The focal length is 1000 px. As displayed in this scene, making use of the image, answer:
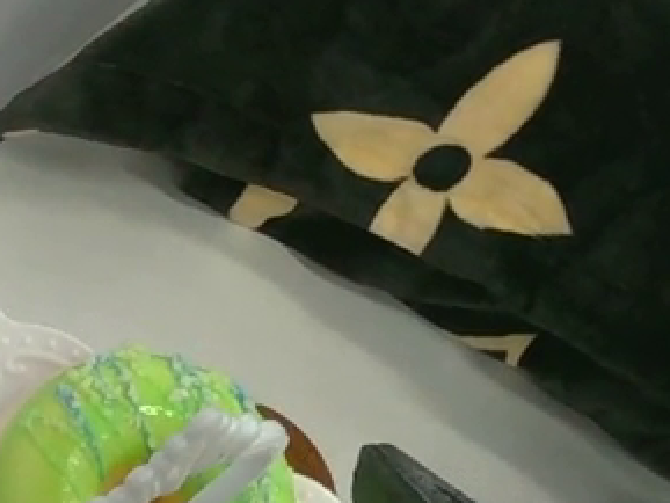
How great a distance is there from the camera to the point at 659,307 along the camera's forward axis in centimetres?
56.4

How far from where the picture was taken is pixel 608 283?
1.859ft

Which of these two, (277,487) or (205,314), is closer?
(277,487)

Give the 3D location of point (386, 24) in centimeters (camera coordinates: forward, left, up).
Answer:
(55.2, -2.3, 11.9)

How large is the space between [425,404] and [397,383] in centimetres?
2.1

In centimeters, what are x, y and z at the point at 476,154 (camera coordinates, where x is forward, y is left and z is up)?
(56.3, -7.2, 5.1)

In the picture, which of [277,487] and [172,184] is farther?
[172,184]

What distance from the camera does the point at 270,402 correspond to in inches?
22.53

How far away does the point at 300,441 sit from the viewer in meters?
0.55

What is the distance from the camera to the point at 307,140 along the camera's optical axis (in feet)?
1.87

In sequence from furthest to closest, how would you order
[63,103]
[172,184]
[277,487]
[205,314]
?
[172,184]
[205,314]
[63,103]
[277,487]

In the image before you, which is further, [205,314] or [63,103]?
[205,314]

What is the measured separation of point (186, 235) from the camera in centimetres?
62.3

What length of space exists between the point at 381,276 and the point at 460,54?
0.14 m

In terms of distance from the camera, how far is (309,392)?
23.20 inches

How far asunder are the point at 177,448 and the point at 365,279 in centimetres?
45.0

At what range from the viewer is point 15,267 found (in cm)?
55.2

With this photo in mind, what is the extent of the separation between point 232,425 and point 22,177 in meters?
0.45

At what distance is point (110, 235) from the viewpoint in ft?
1.96

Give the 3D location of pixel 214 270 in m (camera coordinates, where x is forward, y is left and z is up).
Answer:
(0.616, 0.076, -0.012)

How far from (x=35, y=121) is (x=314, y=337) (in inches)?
8.25

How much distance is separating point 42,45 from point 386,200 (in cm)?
23.7

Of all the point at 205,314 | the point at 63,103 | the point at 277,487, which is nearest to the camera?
the point at 277,487
